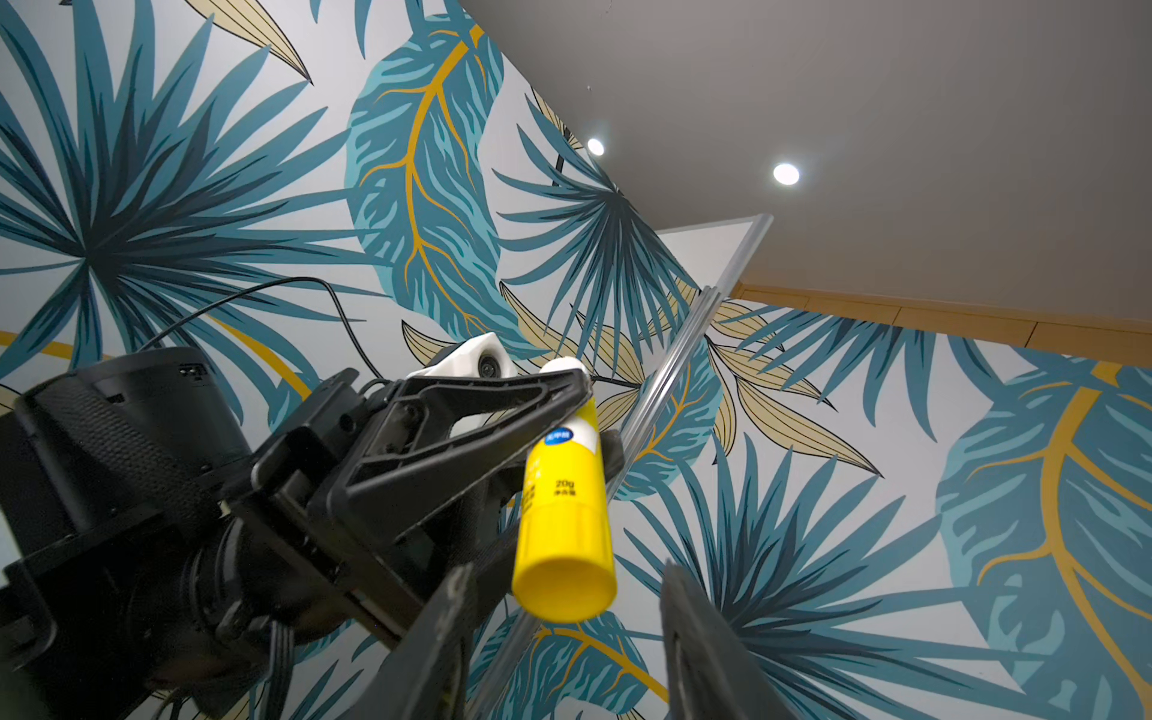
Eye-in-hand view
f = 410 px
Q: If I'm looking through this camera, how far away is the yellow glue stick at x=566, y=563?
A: approximately 3.7 inches
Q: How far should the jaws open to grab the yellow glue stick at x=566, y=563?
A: approximately 0.9 inches
